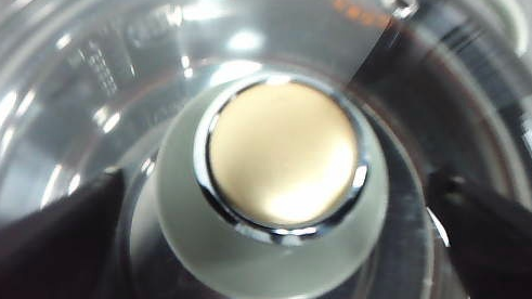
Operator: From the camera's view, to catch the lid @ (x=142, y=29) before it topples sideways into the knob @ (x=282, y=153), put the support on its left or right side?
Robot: right
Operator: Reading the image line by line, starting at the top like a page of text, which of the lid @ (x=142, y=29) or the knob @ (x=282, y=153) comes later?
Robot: the knob
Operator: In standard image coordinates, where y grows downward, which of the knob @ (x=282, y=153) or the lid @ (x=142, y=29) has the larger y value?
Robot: the knob
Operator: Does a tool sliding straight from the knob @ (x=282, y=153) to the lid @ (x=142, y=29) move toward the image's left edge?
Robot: yes
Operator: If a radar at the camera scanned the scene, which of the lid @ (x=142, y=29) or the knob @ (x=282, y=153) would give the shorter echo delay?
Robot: the knob
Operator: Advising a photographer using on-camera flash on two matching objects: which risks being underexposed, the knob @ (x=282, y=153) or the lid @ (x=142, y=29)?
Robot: the lid
